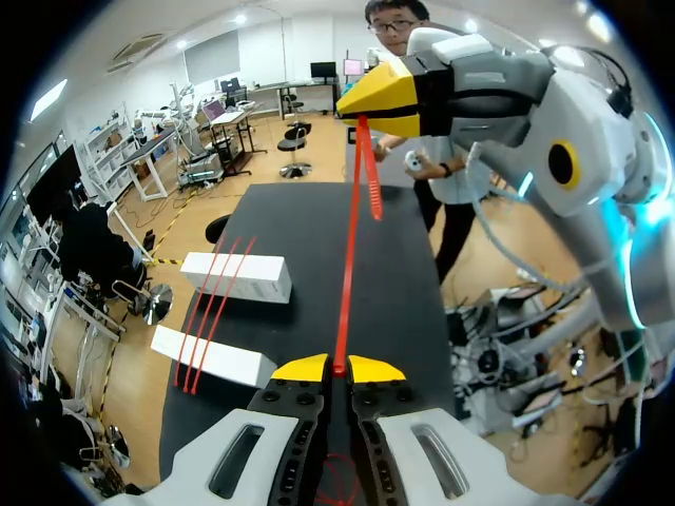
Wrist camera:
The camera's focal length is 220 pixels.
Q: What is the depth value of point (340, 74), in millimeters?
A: 3308 mm
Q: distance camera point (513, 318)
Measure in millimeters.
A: 903 mm
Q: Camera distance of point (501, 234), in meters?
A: 1.776 m
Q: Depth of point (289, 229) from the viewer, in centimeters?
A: 69.4 cm
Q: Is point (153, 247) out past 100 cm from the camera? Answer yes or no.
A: yes
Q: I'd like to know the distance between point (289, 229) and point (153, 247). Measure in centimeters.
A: 205.8 cm
